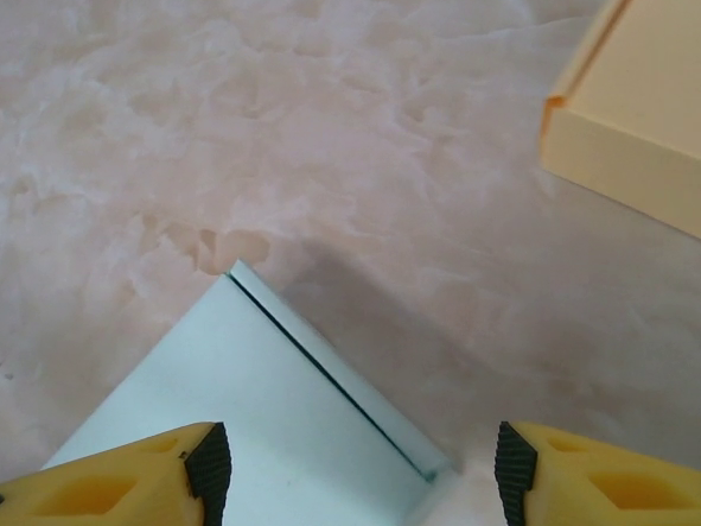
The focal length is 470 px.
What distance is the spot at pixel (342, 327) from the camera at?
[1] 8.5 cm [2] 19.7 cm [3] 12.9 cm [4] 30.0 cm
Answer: [2]
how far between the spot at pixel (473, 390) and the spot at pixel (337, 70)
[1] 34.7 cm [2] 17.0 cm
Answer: [2]
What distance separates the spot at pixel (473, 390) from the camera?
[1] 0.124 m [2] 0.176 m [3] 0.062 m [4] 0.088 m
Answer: [2]
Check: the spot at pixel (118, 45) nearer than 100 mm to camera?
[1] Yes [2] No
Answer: [2]
